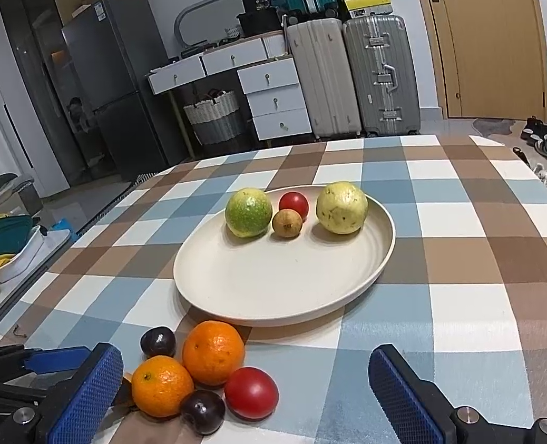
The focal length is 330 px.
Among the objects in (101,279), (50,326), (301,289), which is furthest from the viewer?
(101,279)

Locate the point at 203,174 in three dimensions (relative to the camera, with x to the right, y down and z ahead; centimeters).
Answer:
(-12.5, -8.7, 57.2)

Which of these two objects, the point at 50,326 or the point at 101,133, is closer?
the point at 50,326

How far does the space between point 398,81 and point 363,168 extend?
1413 mm

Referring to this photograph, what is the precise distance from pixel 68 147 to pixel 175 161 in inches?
48.58

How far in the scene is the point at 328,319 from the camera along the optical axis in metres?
0.222

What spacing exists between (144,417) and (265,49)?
6.216 feet

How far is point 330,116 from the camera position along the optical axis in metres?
1.795

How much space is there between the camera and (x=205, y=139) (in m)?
2.069

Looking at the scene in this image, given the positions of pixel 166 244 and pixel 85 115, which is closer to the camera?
pixel 166 244

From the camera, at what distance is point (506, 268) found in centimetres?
21.5

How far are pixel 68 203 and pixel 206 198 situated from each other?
2.792 metres

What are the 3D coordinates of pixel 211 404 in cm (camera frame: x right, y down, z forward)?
(-3.4, 10.2, 15.8)

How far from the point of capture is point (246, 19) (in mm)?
1636

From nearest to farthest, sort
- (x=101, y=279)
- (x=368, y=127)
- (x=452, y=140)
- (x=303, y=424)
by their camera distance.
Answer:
(x=303, y=424)
(x=101, y=279)
(x=452, y=140)
(x=368, y=127)

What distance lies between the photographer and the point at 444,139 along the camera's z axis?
479 millimetres

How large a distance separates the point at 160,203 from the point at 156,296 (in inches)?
9.81

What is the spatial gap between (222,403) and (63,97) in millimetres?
2991

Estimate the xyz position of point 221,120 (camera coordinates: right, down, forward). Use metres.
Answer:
(-0.321, -0.649, 1.975)

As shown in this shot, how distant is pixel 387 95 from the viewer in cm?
159.7

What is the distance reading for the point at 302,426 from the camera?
0.154 metres

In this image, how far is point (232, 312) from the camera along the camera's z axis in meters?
0.244

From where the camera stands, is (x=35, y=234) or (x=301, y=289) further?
(x=35, y=234)
